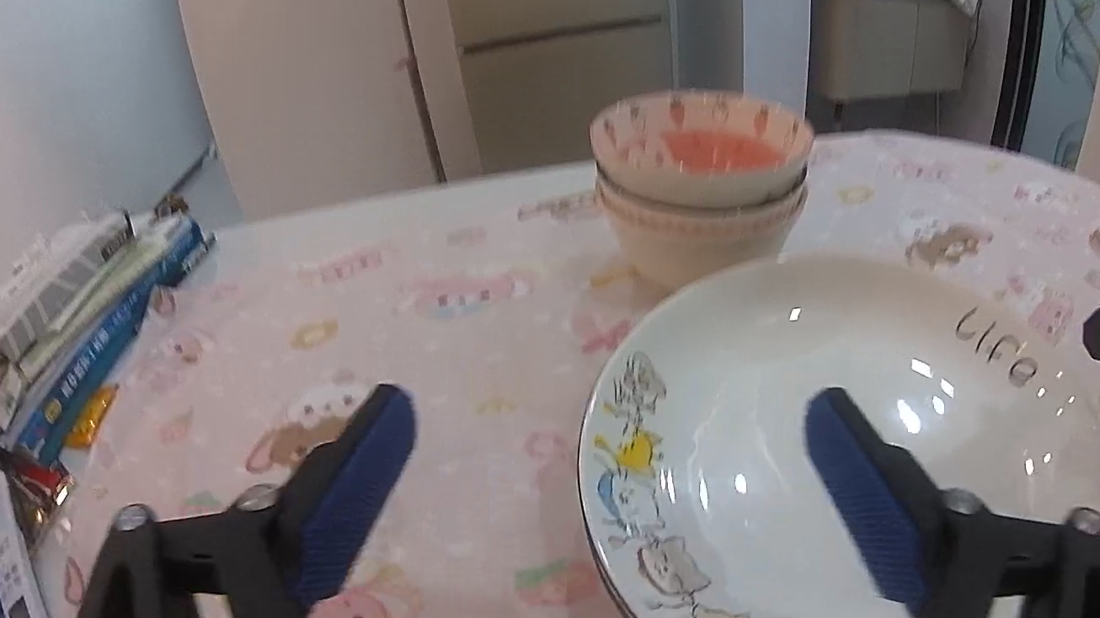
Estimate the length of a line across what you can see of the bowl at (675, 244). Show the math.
Real span ≈ 8.8 cm
Edges: (614, 231), (786, 237)
Apparent span = √((786 − 614)² + (237 − 231)²) = 172 px
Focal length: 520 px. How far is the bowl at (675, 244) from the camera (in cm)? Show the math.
Distance from the camera = focal length × real span / apparent span = 520 × 8.8 / 172 = 26.6 cm
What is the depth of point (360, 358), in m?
0.27
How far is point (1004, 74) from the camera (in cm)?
152.1
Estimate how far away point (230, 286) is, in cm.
33.6
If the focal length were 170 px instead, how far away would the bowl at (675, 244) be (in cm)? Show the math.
Distance from the camera = focal length × real span / apparent span = 170 × 8.8 / 172 = 8.7 cm
